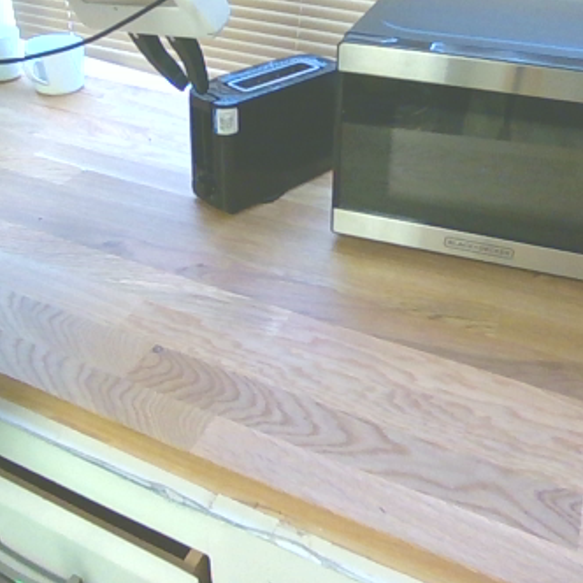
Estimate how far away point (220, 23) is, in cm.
67.6
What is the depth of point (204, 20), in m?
0.662
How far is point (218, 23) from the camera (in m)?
0.674
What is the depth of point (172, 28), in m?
0.703
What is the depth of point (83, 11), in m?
0.758
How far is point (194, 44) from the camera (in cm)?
74.2
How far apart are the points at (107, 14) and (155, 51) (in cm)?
6.3
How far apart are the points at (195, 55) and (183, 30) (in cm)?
5.5
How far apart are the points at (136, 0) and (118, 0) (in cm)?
2.4
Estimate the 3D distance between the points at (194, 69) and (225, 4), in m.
0.106
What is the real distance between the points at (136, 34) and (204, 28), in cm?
12.0
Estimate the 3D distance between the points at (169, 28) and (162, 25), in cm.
0.8
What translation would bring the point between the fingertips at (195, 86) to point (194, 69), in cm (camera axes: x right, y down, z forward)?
0.6, -1.2, -5.0
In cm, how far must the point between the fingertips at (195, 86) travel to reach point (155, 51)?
6.4
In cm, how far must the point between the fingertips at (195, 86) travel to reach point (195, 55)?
6.6
